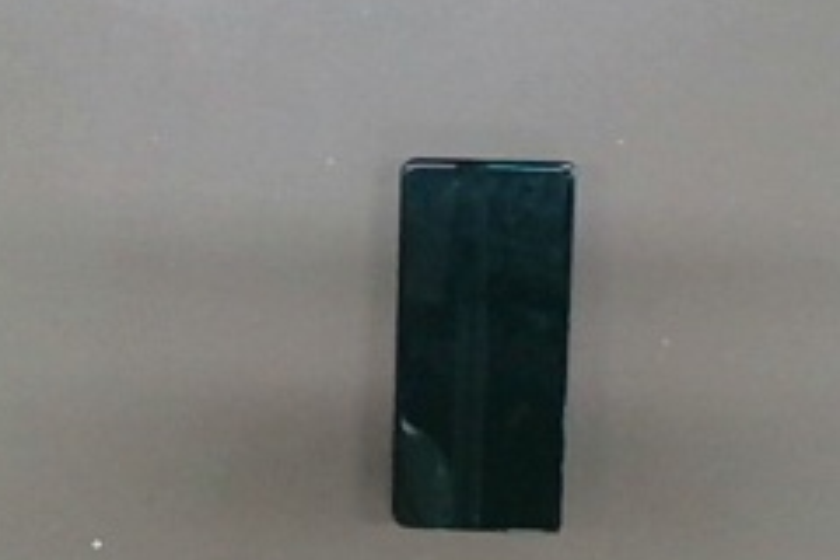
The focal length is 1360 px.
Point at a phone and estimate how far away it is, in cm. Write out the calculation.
Pixel: (481, 341)
Opposite edges: (475, 530), (489, 163)
Span in pixels = √((489 - 475)² + (530 - 163)²) = 367 px
Real span ≈ 15.4 cm
Depth = focal length × real span / span in pixels = 1360 × 15.4 / 367 = 57.1 cm
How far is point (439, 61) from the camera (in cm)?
56.0
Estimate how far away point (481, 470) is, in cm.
56.3
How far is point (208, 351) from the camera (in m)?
0.576
